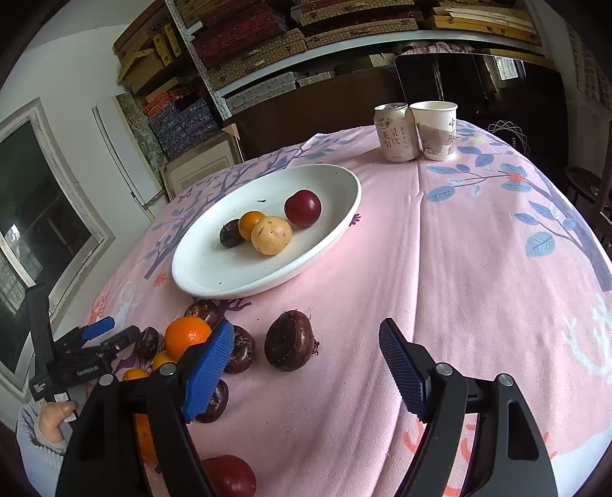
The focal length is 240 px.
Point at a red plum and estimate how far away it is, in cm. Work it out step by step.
Position in the image: (301, 208)
Opposite edges: (289, 220), (318, 197)
Span in the image = sqrt((318 - 289)^2 + (220 - 197)^2) = 37 px
True span: about 4.1 cm
Distance = focal length * true span / span in the image = 240 * 4.1 / 37 = 26.6 cm
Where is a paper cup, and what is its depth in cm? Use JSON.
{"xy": [438, 129], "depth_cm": 25.3}
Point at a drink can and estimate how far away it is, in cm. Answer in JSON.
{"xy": [396, 132], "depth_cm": 29.2}
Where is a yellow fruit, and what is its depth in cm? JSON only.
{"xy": [271, 235], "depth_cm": 23.7}
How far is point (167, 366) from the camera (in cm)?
7.0
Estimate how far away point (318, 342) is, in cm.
16.9
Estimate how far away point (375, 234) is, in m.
0.23
